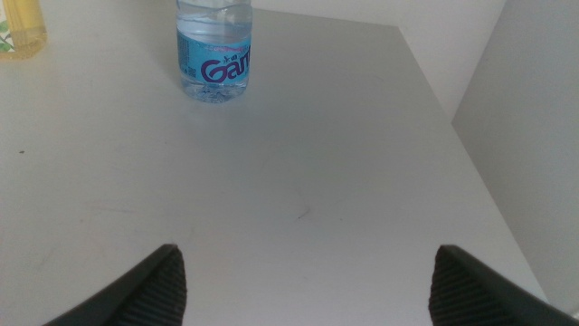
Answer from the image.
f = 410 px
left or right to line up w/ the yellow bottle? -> Left.
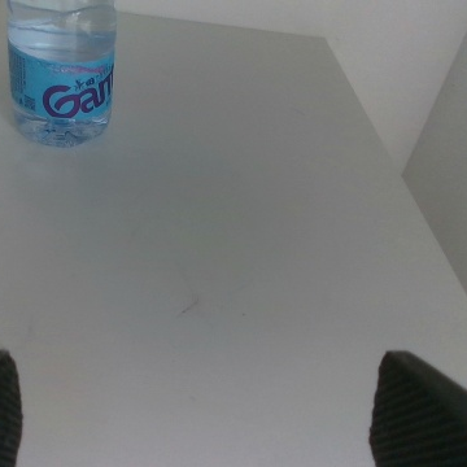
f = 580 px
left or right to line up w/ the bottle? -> Left.
